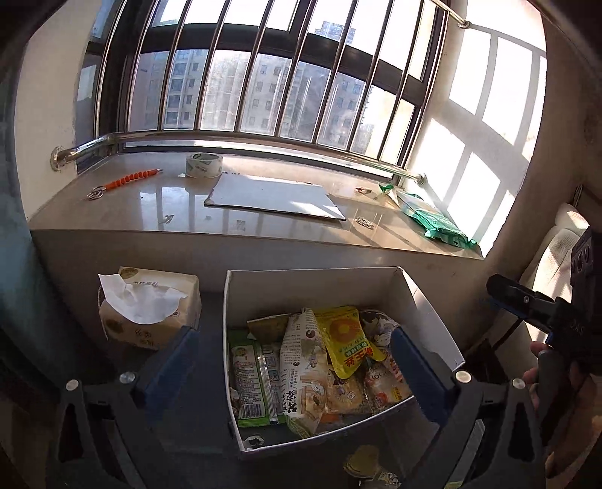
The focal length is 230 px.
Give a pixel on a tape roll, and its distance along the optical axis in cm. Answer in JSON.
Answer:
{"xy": [203, 164], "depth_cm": 49.4}

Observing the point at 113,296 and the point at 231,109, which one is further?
the point at 231,109

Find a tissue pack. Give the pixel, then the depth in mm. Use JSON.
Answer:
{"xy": [147, 312], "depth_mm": 225}

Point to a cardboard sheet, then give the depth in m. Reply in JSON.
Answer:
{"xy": [274, 198], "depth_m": 0.478}

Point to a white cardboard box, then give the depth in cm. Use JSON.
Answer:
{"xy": [429, 312], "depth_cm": 30.2}

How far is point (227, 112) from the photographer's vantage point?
583 mm

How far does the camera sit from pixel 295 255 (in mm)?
381

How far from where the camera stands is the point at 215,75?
497 millimetres

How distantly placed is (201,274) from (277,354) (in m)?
0.178

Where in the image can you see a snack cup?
(363, 460)

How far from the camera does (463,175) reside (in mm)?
617

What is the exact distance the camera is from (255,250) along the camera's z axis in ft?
1.178

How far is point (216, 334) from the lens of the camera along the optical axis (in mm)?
325

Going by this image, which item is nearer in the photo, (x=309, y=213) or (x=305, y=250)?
(x=305, y=250)

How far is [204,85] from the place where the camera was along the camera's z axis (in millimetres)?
495

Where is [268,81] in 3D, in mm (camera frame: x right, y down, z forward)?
(-87, -546, 547)

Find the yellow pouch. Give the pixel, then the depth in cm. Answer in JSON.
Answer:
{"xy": [346, 338], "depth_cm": 32.9}

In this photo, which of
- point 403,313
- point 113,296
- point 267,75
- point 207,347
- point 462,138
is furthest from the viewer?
point 462,138

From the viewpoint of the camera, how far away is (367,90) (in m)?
0.585

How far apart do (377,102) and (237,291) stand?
0.783 meters

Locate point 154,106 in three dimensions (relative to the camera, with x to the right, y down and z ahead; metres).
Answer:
(-0.453, -0.491, 0.509)

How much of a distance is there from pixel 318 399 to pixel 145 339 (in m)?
0.229

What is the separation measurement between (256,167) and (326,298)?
494 mm
